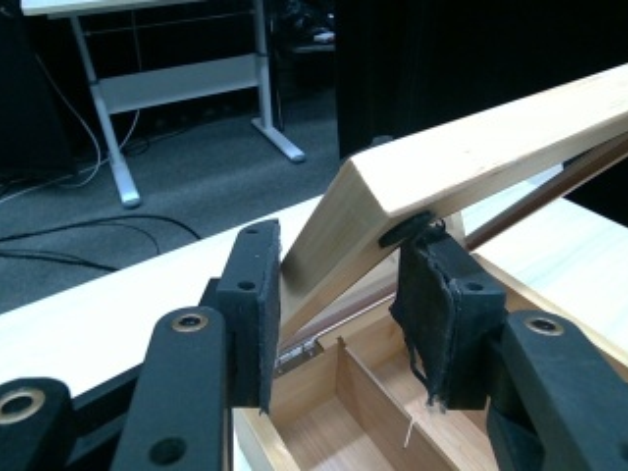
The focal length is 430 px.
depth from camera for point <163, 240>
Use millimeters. 1523 mm
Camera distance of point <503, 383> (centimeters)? 7.2 cm
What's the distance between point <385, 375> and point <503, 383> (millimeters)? 287 mm
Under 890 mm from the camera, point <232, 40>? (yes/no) no
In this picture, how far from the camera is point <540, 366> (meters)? 0.062 m
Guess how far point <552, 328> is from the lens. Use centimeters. 7.1 cm
